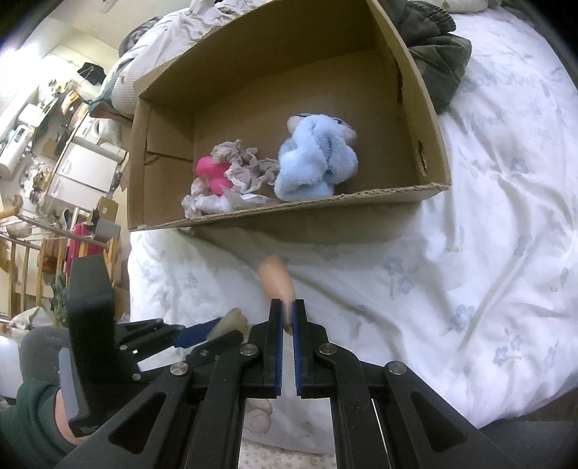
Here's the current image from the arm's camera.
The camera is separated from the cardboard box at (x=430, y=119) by 7 centimetres.
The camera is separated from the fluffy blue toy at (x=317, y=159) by 13 centimetres.
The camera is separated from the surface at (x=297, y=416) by 16 centimetres.
